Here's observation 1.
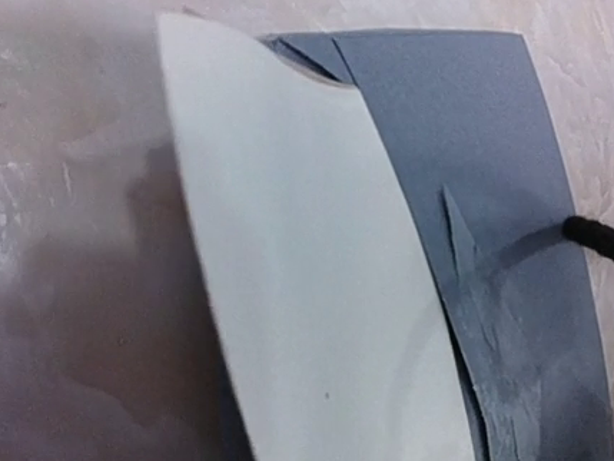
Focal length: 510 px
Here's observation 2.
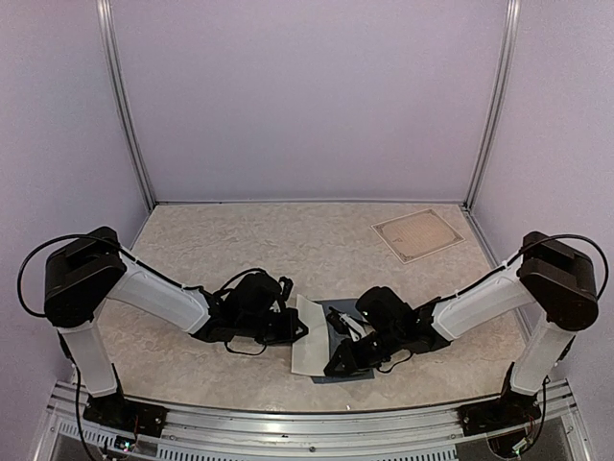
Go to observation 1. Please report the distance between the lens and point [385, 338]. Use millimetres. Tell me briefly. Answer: Looking through the camera, point [385, 338] is about 110 millimetres away.
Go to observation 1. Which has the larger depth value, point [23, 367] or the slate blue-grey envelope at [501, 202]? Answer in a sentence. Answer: Between point [23, 367] and the slate blue-grey envelope at [501, 202], the object deeper in the scene is the slate blue-grey envelope at [501, 202].
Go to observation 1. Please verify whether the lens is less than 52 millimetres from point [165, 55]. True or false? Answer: False
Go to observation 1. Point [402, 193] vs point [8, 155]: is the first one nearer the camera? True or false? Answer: False
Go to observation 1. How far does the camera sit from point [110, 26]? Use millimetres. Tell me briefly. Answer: The camera sees point [110, 26] at a depth of 89 millimetres.
